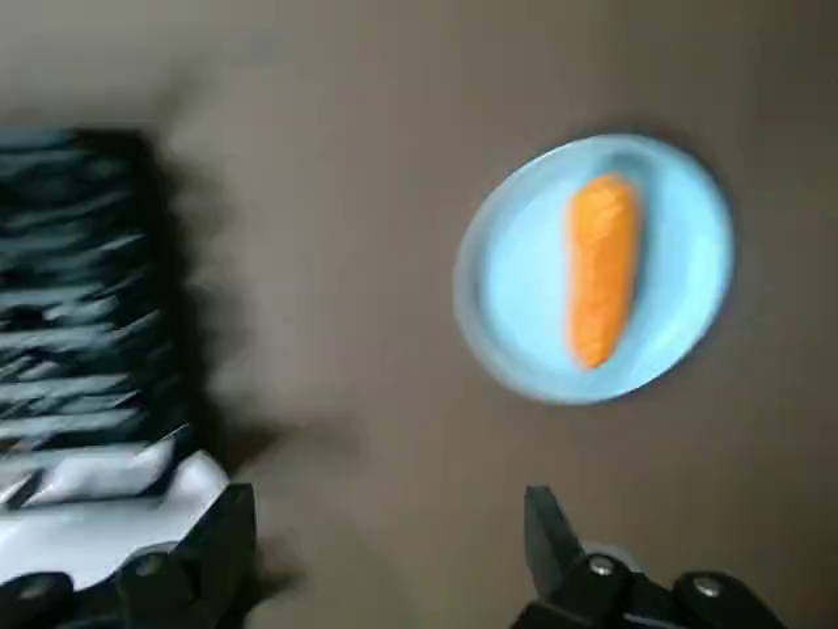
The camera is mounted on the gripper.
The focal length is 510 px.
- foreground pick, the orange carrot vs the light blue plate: the orange carrot
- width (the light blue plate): 19.8 cm
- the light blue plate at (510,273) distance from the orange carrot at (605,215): 7.7 cm
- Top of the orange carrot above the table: 4.5 cm
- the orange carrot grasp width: 4.1 cm
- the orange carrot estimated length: 12.5 cm
